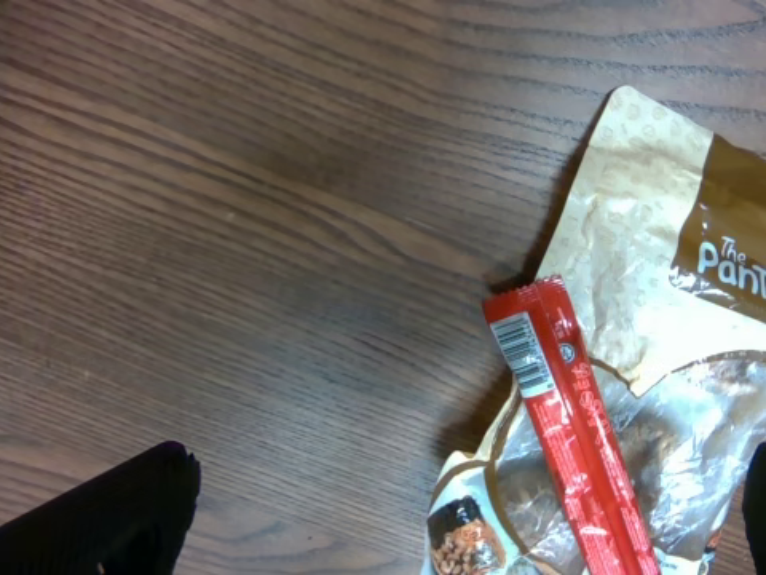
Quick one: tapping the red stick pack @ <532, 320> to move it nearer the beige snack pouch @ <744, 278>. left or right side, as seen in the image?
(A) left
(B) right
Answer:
(A) left
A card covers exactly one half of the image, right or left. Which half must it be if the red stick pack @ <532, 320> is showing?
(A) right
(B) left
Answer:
(B) left
